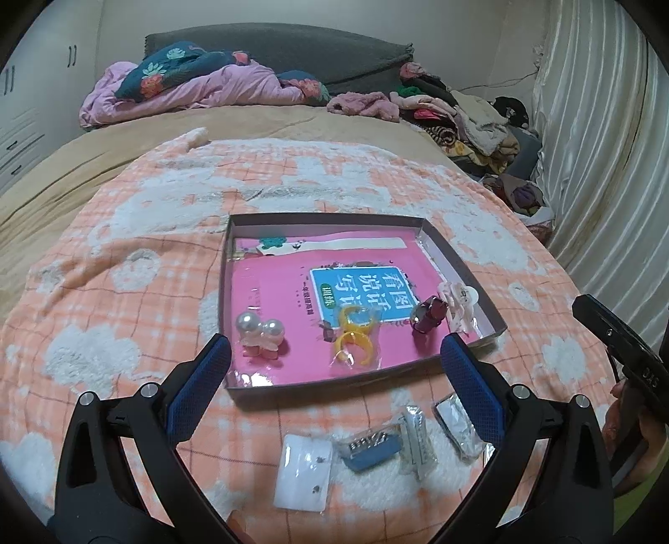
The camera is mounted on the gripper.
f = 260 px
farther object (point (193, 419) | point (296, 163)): point (296, 163)
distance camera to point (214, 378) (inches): 3.5
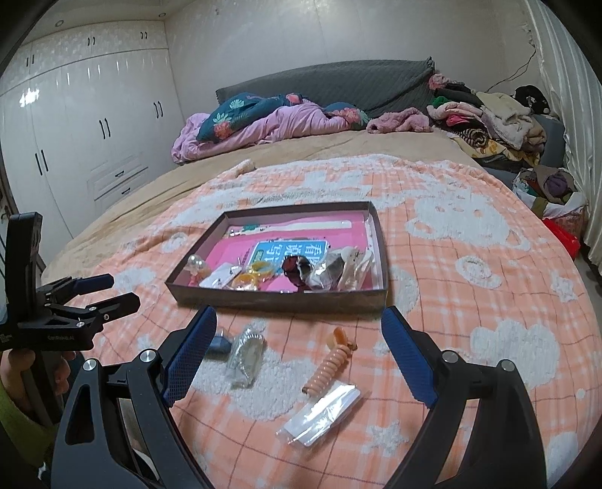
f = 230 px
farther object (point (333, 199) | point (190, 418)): point (333, 199)
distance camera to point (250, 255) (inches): 15.1
